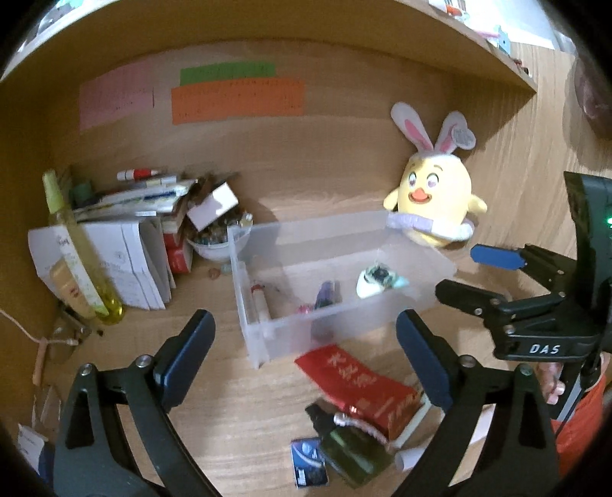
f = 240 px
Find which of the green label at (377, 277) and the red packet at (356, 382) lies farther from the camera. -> The green label.
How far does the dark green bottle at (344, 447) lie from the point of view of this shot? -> Approximately 125 millimetres.
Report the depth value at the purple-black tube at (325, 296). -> Approximately 278 millimetres.
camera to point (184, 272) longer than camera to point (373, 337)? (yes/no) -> Yes.
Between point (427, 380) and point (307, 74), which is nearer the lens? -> Point (427, 380).
